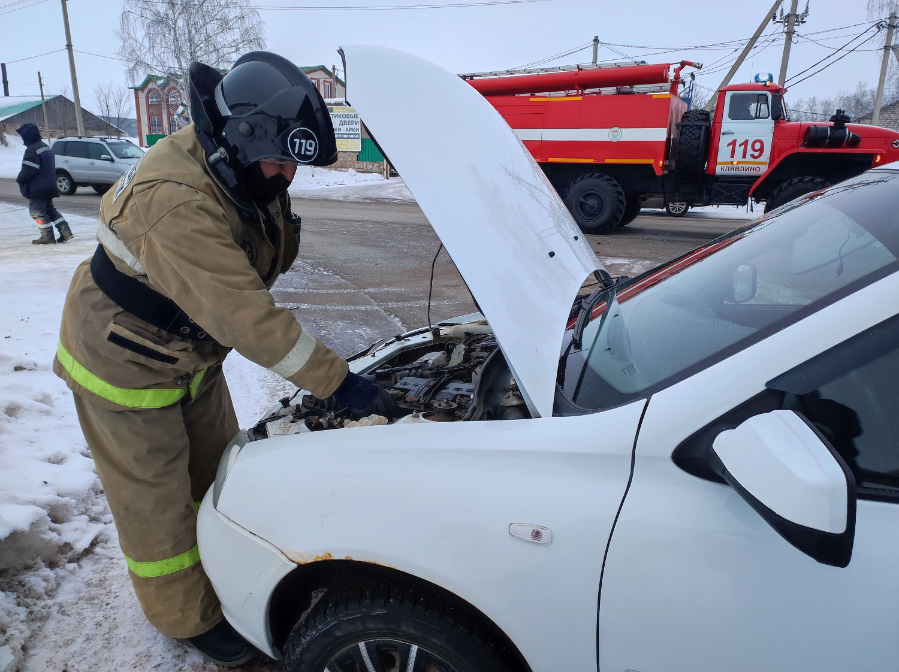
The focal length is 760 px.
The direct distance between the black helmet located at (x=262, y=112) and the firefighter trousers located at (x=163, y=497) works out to 1.07 meters.
